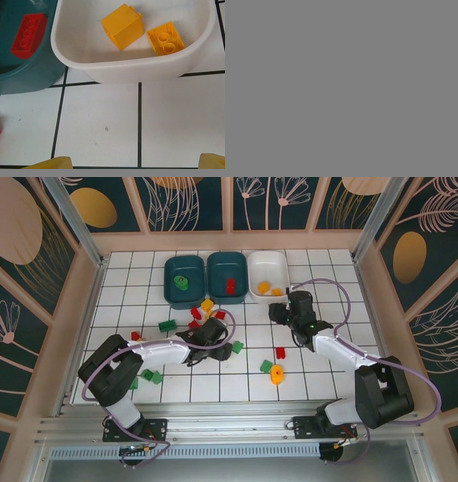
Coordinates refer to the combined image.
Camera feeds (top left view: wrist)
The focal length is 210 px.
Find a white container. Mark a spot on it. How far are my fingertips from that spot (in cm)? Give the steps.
Where the fingertips would meet: at (134, 167), depth ≈ 9.3 cm
White container: at (130, 73), depth ≈ 21.1 cm
Forward = object depth - fingertip depth = 21.1 - 9.3 = 11.8 cm
Right of the fingertips ≈ -0.2 cm
Down from the fingertips ≈ -5.0 cm
Distance = √(forward² + right² + down²) = √(11.8² + (-0.2)² + (-5.0)²) = 12.8 cm
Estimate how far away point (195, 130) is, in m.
0.209
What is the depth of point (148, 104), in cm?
23.2
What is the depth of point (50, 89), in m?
0.272
